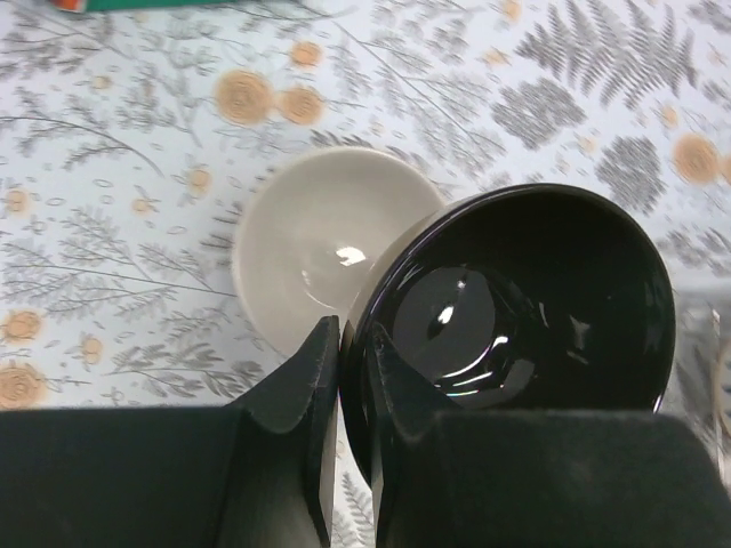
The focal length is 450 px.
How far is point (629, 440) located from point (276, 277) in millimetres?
227

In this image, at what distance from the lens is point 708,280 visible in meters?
0.35

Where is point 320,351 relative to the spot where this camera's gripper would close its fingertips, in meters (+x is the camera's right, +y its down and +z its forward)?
(-0.008, 0.000, -0.037)

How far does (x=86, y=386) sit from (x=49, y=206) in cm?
12.0

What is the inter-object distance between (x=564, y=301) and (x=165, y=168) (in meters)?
0.26

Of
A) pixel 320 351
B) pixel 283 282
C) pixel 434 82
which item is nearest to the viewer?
pixel 320 351

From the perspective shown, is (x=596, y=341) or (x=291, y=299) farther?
(x=291, y=299)

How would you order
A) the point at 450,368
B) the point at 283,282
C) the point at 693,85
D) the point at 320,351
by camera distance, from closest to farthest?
the point at 320,351, the point at 450,368, the point at 283,282, the point at 693,85

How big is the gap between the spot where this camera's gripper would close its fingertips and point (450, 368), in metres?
0.05

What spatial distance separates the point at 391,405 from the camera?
0.08 metres

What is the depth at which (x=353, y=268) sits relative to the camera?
0.27 meters

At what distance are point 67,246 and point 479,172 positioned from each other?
288 mm

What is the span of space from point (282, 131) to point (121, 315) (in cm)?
16.5

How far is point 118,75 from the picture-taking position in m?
0.30

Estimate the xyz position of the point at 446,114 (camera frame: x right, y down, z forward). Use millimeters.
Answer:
(66, -121, 332)

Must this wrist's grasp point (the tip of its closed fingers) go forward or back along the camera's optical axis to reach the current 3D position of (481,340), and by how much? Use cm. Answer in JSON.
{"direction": "forward", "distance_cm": 3.2}

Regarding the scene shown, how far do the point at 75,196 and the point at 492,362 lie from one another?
0.28 m

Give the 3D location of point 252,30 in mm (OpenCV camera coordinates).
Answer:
(-74, -177, 317)

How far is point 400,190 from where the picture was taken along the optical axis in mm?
237

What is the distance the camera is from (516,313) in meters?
0.18

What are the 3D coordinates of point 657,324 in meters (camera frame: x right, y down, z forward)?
(0.097, 0.015, 0.143)

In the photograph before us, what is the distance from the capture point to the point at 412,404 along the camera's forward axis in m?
0.08

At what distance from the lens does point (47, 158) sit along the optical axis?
0.961 ft

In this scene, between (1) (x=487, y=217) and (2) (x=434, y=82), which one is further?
(2) (x=434, y=82)

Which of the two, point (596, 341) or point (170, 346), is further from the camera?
point (170, 346)

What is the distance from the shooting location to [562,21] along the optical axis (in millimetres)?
351

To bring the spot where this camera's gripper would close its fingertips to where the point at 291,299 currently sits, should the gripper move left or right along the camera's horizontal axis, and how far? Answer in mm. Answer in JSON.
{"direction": "left", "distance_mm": 36}
